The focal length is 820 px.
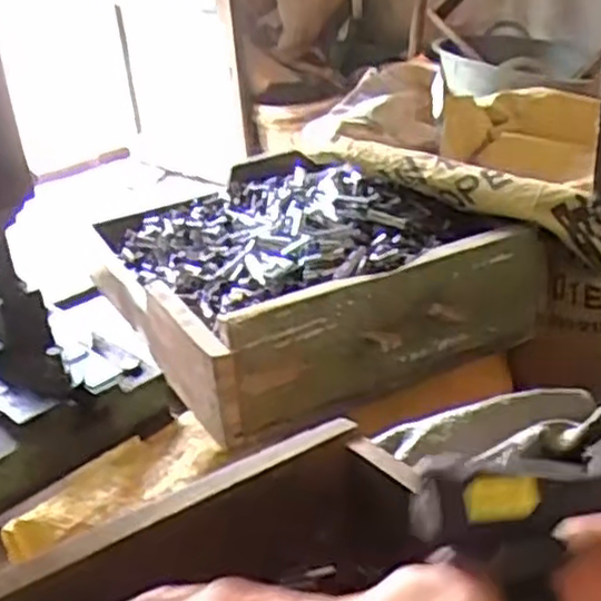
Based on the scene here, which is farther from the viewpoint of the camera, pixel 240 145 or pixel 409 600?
pixel 240 145

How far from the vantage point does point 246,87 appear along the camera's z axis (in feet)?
6.86

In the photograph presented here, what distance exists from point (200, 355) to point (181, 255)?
0.914 ft

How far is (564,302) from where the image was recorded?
790 mm

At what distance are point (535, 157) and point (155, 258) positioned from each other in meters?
0.51

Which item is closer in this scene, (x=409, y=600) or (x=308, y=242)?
(x=409, y=600)

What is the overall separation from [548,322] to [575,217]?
0.358 ft

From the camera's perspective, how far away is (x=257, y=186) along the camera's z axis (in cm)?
103.3

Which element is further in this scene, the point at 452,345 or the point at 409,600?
the point at 452,345

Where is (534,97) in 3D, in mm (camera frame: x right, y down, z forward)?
(293, -254, 1019)

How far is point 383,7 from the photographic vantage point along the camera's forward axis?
2459mm

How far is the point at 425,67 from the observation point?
1.00 metres

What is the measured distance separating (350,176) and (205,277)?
7.37 inches

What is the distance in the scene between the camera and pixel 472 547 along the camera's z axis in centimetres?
30.0

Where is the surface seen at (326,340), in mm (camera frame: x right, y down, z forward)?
(22, 32, 675)

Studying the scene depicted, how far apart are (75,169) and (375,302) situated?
2.08 metres

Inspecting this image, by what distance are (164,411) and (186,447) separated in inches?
2.71

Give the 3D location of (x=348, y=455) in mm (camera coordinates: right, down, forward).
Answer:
(30, 96, 510)

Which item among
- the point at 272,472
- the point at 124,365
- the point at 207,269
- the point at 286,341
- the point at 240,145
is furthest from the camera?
the point at 240,145

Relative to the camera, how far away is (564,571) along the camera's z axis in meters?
0.31

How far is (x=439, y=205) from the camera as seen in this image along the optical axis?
80.0 centimetres

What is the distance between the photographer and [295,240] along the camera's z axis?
2.513ft

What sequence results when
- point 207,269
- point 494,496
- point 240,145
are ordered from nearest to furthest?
1. point 494,496
2. point 207,269
3. point 240,145
